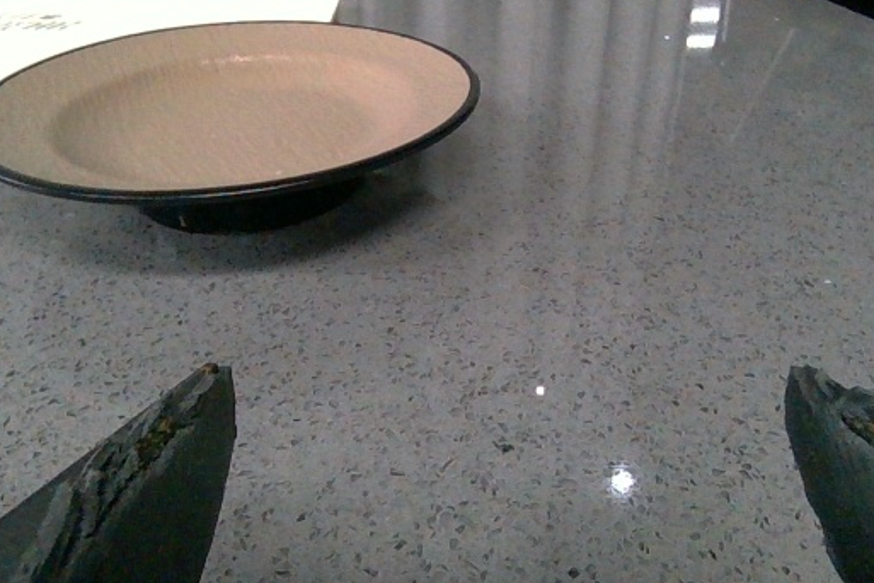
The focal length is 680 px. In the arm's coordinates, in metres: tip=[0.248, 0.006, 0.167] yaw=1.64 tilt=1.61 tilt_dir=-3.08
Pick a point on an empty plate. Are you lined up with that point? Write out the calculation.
Empty plate: at (220, 115)
Where the gripper would land if lowered straight down: below the image
Error right in the image ~ -0.127 m
Error up in the image ~ 0.274 m
Image right, in the arm's axes = (cos(yaw), sin(yaw)) = (cos(1.64), sin(1.64)) = (-0.069, 0.998)
Image up, in the arm's axes = (-sin(yaw), cos(yaw)) = (-0.998, -0.069)
Move = error right * image right + error up * image up = -0.127 * (-0.069, 0.998) + 0.274 * (-0.998, -0.069) = (-0.265, -0.146) m
Goal = tip + move = (0.248, 0.006) + (-0.265, -0.146) = (-0.017, -0.140) m
Distance to move = sqrt((-0.265)**2 + (-0.146)**2) = 0.303 m
Lined up (within 0.02 m)? 0.303 >= 0.02, so no
